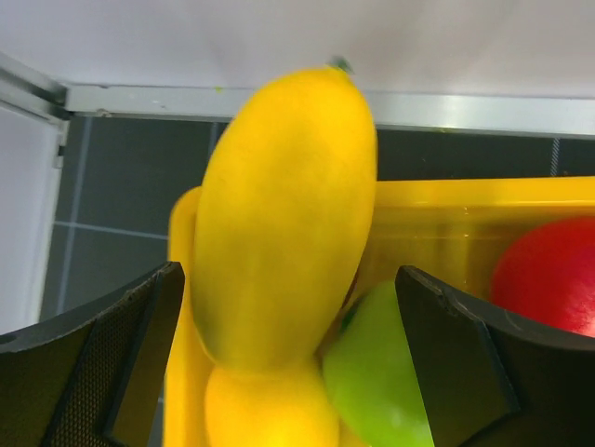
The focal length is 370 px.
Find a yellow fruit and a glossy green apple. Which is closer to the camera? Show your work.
Yellow fruit: pixel (284, 213), depth ≈ 11.7 cm
Glossy green apple: pixel (373, 388), depth ≈ 14.3 cm
Depths: 11.7 < 14.3
Closer to the camera: yellow fruit
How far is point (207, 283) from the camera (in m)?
0.127
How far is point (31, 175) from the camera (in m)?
0.295
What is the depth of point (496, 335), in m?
0.076
